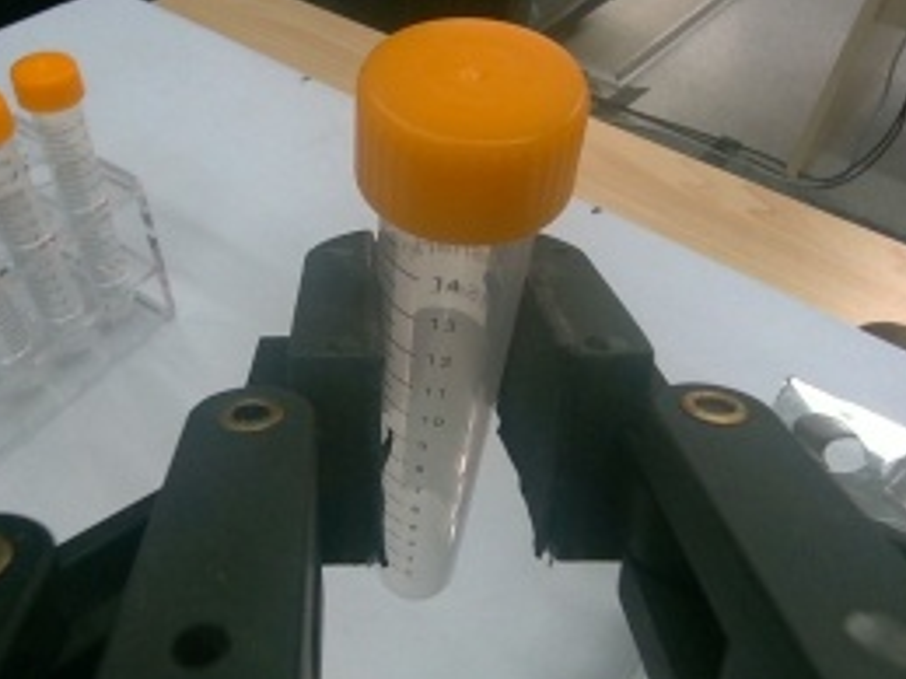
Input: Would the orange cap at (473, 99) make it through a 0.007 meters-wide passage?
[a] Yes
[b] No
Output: b
